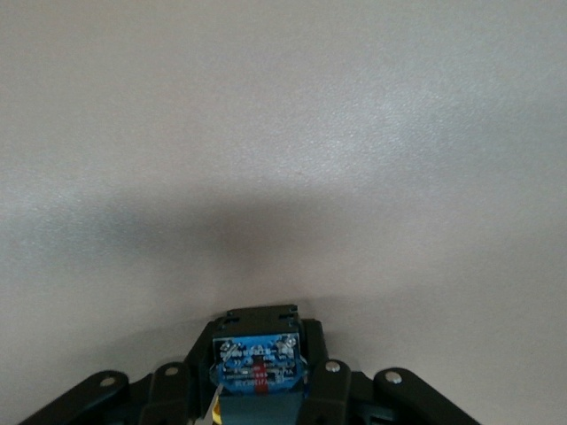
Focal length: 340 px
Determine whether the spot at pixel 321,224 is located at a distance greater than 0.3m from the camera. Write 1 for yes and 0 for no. 0
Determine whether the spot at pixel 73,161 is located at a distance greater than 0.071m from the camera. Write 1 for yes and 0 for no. 1
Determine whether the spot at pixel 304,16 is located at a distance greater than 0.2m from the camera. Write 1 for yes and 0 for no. 0
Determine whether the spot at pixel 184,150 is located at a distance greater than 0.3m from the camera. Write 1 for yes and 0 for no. 0
